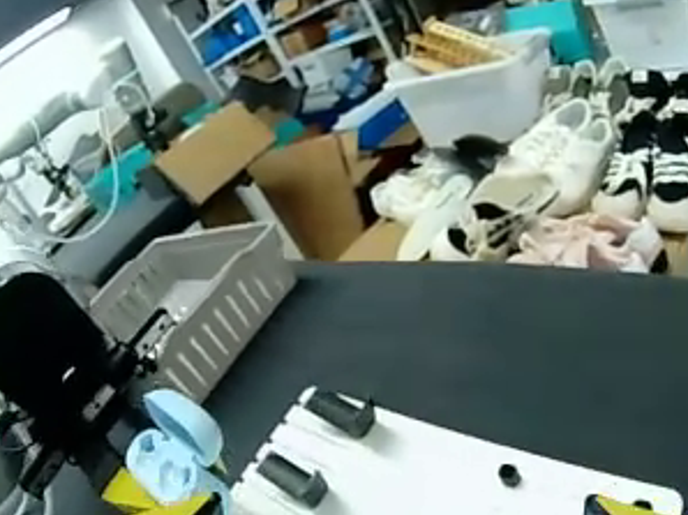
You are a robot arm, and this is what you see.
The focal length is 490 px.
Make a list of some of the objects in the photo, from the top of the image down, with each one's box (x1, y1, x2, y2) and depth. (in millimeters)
1. cardboard box: [282, 21, 328, 55]; 3452 mm
2. white plastic bin: [386, 30, 549, 148]; 1081 mm
3. cardboard box: [155, 104, 275, 206]; 1378 mm
4. cardboard box: [249, 136, 365, 261]; 1657 mm
5. white sneaker: [429, 171, 556, 263]; 787 mm
6. cardboard box: [339, 219, 406, 261]; 1058 mm
7. gray plastic basket: [90, 224, 296, 402]; 461 mm
8. light blue plastic piece: [125, 390, 229, 508]; 177 mm

